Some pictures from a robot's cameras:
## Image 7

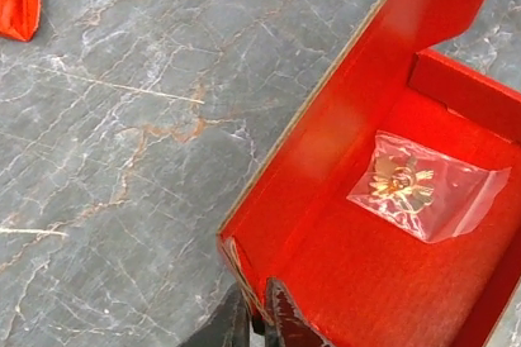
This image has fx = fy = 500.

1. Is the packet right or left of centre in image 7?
right
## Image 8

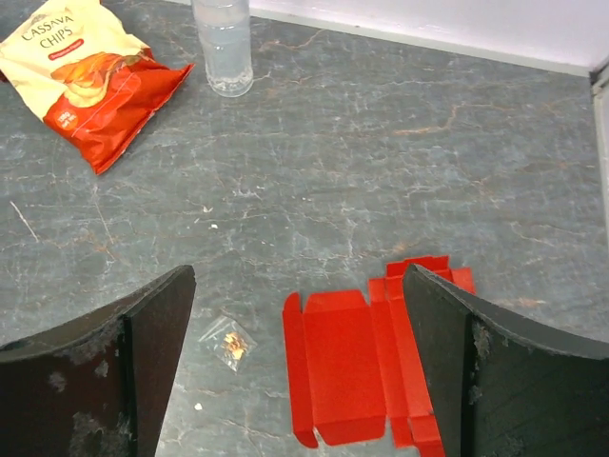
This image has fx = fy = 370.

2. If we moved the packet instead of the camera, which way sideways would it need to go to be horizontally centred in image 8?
right
